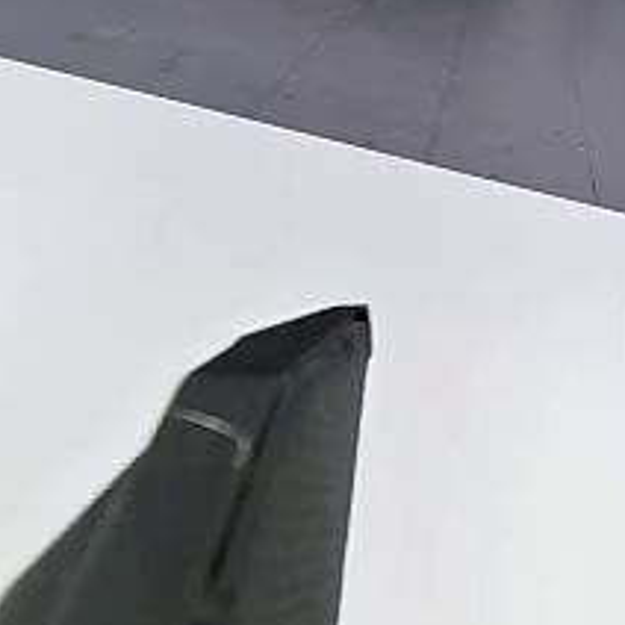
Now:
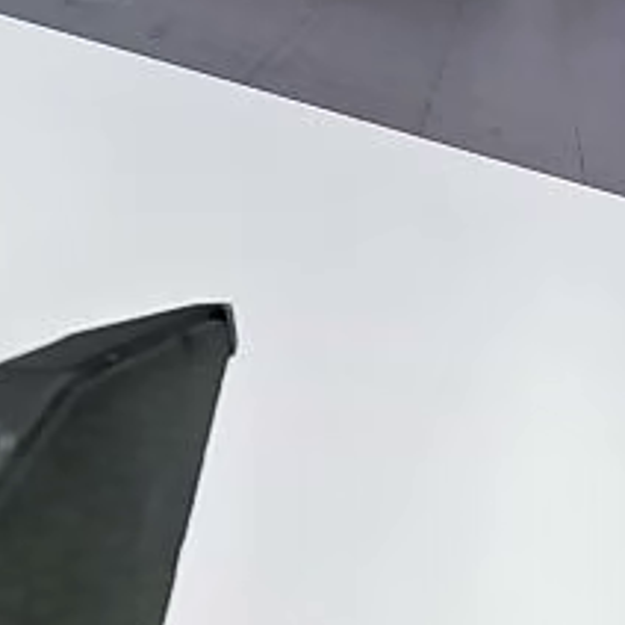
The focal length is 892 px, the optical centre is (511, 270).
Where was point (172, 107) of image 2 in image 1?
[183, 146]
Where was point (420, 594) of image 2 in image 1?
[439, 624]
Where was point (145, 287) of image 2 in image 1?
[162, 327]
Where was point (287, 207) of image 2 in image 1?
[298, 241]
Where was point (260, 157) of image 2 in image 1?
[271, 192]
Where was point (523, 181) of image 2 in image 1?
[530, 204]
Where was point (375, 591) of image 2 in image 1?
[395, 623]
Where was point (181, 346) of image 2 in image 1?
on the gripper
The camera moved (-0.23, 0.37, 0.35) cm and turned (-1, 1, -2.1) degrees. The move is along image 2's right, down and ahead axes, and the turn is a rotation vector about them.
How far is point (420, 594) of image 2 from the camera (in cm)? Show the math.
In image 1: (439, 624)
Lens distortion: small
Without the rotation = (439, 624) rotated by (1, -1, 2.1) degrees = (411, 604)
Disparity in y = 604 - 594 = 10 px
Pixels from centre = 604 - 270 = 334 px
Depth = (focal length * move down - pixels from centre * move ahead) / disparity = (892 * 0.37 - 334 * 0.35) / 10 = (330.04 - 116.9) / 10 = 213.14 / 10 = 21.3 cm
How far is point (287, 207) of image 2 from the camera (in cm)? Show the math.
In image 1: (298, 241)
Lens distortion: small
Without the rotation = (298, 241) rotated by (1, -1, 2.1) degrees = (283, 217)
Disparity in y = 217 - 207 = 10 px
Pixels from centre = 217 - 270 = -53 px
Depth = (focal length * move down - pixels from centre * move ahead) / disparity = (892 * 0.37 - (-53) * 0.35) / 10 = (330.04 - (-18.55)) / 10 = 348.59 / 10 = 34.9 cm
